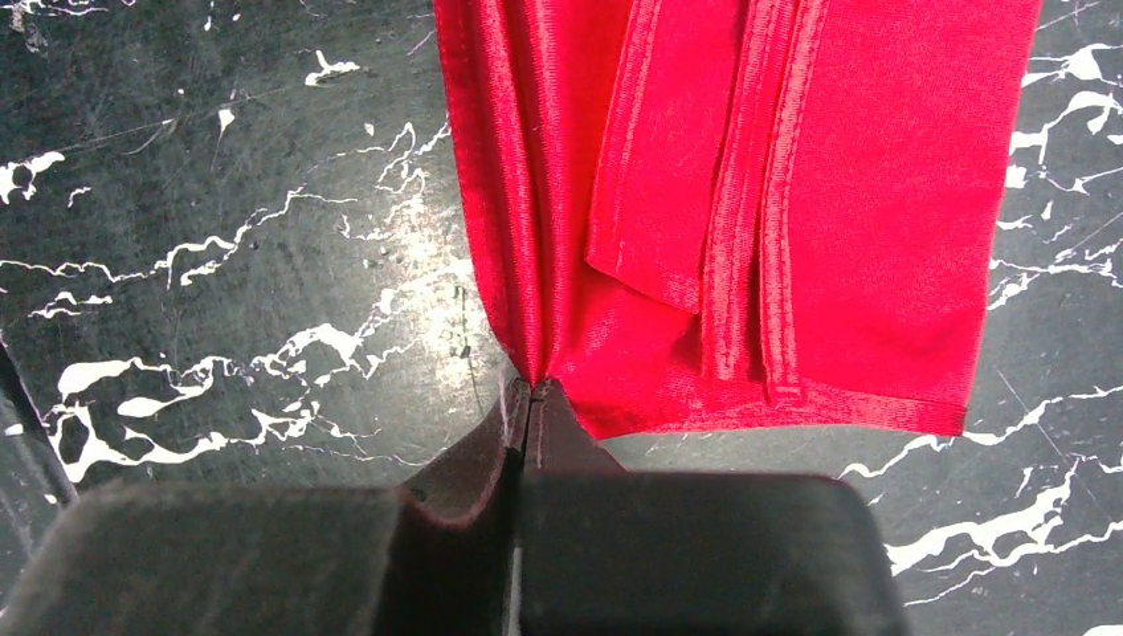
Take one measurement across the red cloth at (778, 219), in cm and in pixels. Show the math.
Physical size ≈ 15.4 cm
Edge pixels: (466, 219), (995, 219)
Size in the image = 995 - 466 = 529 px
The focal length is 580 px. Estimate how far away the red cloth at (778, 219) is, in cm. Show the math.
Depth = focal length · physical size / size in the image = 580 · 15.4 / 529 = 16.9 cm
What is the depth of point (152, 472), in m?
0.194
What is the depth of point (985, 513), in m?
0.193
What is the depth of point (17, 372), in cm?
18.8
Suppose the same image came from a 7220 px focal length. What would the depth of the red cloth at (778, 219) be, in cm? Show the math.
Depth = focal length · physical size / size in the image = 7220 · 15.4 / 529 = 210.2 cm
